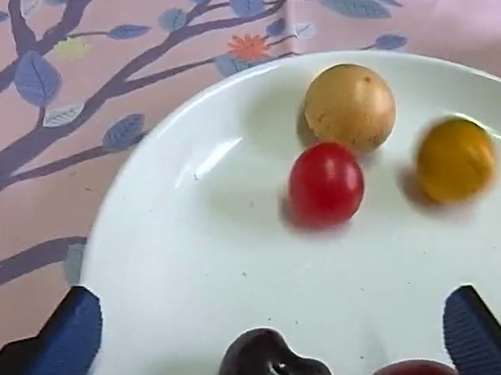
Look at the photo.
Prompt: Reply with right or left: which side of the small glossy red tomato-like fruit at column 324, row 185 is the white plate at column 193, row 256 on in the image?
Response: left

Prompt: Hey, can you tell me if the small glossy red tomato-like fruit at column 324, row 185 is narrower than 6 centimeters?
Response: Yes.

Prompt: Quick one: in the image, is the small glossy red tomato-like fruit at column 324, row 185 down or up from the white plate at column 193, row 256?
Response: up

